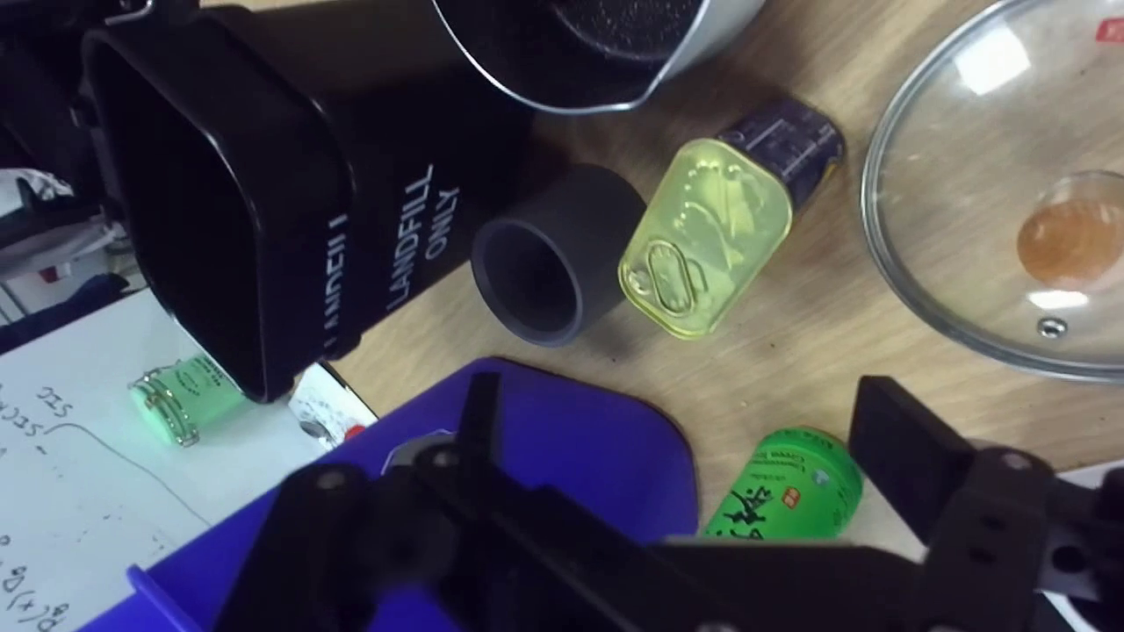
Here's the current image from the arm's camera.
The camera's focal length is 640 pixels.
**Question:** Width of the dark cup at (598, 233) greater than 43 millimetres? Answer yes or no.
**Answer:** yes

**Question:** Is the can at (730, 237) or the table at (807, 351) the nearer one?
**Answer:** can

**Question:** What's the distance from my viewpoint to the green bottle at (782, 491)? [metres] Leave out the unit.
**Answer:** 0.351

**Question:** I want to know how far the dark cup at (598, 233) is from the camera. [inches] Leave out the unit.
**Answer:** 14.4

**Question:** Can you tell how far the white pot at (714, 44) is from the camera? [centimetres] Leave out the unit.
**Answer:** 28.5

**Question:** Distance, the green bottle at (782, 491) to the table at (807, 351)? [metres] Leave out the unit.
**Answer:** 0.080

